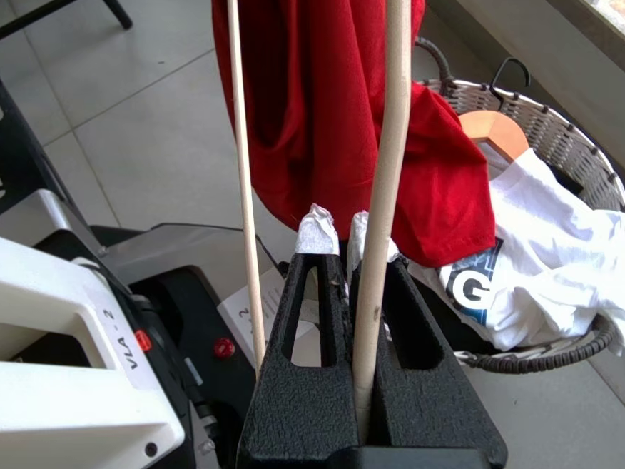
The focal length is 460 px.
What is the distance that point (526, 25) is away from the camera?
0.827 m

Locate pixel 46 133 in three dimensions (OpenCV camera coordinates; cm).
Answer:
(-61.4, -23.4, 105.5)

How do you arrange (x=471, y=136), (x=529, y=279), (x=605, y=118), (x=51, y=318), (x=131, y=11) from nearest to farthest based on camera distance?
(x=51, y=318), (x=529, y=279), (x=471, y=136), (x=605, y=118), (x=131, y=11)

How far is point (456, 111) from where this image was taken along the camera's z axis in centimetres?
63.8

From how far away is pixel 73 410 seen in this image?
269mm

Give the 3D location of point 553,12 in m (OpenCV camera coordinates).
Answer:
(0.387, -0.357, 0.755)

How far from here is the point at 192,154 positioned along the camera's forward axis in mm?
996

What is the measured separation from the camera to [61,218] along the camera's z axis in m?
0.440

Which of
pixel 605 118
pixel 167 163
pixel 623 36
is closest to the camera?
pixel 623 36

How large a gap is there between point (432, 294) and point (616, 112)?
0.498 meters

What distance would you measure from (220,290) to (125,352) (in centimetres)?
25.1

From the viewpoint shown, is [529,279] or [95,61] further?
[95,61]

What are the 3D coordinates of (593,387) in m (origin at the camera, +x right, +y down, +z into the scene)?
(0.467, 0.254, 0.773)

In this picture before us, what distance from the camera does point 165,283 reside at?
64.6 cm

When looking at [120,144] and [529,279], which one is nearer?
[529,279]

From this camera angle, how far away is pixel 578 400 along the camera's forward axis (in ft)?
2.522

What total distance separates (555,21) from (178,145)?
2.445 feet

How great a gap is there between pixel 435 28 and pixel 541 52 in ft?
0.943

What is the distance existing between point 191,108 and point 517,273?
2.594 ft

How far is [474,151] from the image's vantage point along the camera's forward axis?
0.525 meters

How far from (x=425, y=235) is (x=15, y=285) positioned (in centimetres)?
38.8

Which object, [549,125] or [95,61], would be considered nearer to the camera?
[549,125]

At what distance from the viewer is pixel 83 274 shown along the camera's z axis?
15.71 inches
